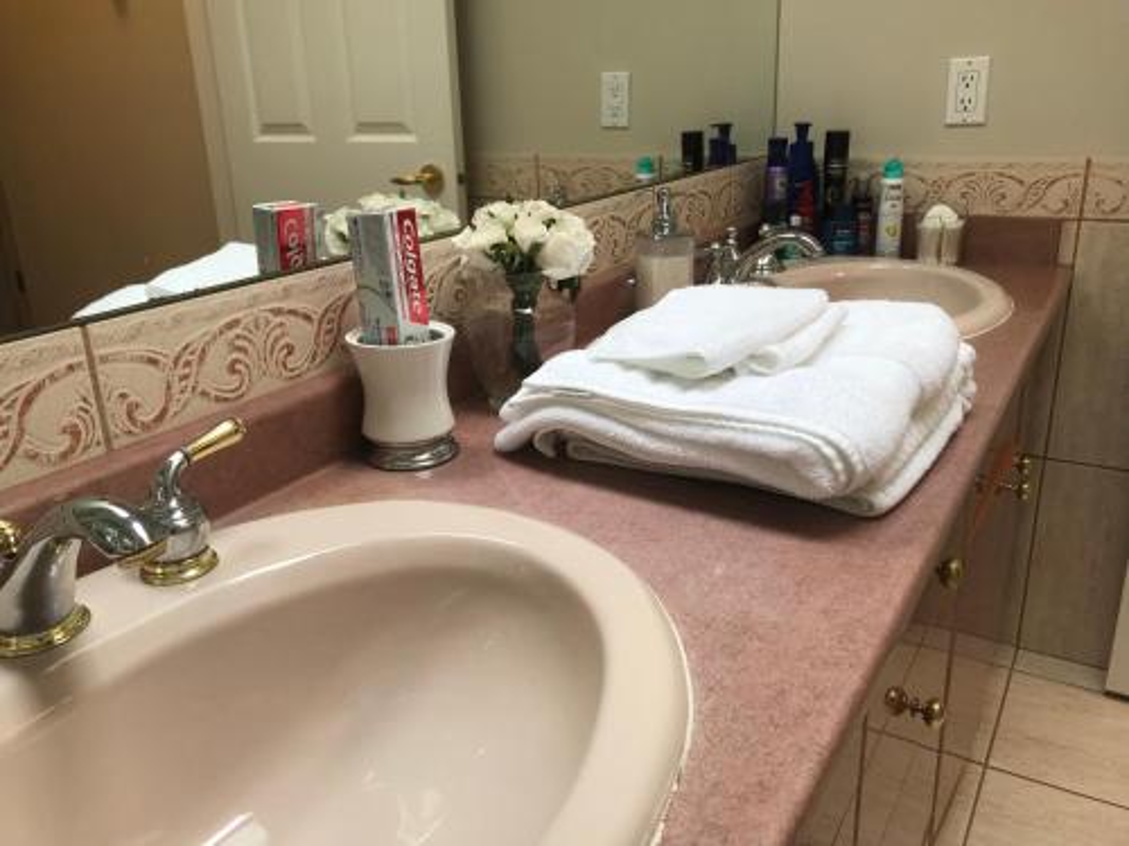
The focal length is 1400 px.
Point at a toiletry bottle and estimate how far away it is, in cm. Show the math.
Location: (662, 256)
Edges: (651, 305), (669, 190)
Apparent size = sqrt((669 - 651)^2 + (305 - 190)^2) = 116 px
Real size ≈ 13.2 cm
Distance from the camera = focal length * real size / apparent size = 1400 * 13.2 / 116 = 159.3 cm
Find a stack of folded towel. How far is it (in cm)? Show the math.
Location: (757, 395)
Edges: (504, 409), (974, 391)
Apparent size = sqrt((974 - 504)^2 + (409 - 391)^2) = 470 px
Real size ≈ 39.3 cm
Distance from the camera = focal length * real size / apparent size = 1400 * 39.3 / 470 = 117.1 cm
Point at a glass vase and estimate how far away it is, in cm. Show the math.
Location: (518, 328)
Edges: (482, 386), (547, 280)
Apparent size = sqrt((547 - 482)^2 + (386 - 280)^2) = 124 px
Real size ≈ 11.7 cm
Distance from the camera = focal length * real size / apparent size = 1400 * 11.7 / 124 = 132.1 cm
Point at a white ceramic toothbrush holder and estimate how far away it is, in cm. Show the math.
Location: (407, 400)
Edges: (400, 346), (414, 468)
Apparent size = sqrt((414 - 400)^2 + (468 - 346)^2) = 123 px
Real size ≈ 10.3 cm
Distance from the camera = focal length * real size / apparent size = 1400 * 10.3 / 123 = 117.2 cm
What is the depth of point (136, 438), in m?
1.044
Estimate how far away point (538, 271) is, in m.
1.281
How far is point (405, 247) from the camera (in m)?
1.138
